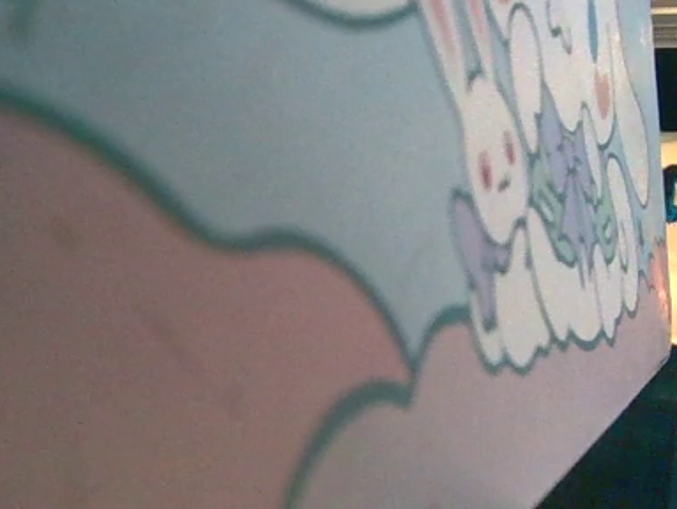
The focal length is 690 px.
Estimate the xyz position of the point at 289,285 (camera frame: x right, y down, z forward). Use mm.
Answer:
(-4, 2, 49)

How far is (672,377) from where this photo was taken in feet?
2.12

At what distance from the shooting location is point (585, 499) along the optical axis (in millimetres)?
636

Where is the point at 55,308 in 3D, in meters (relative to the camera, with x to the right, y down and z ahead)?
(-0.015, 0.003, 0.036)

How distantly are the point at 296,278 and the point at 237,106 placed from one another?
13 millimetres

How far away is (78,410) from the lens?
37mm

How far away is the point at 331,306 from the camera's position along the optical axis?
0.05 meters

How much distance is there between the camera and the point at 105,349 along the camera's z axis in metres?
0.04

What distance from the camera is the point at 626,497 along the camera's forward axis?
24.62 inches

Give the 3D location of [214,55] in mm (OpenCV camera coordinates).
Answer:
(-8, -13, 45)

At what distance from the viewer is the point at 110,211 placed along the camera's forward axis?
1.54 inches

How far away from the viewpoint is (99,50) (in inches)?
1.54

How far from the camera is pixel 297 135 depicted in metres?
0.05
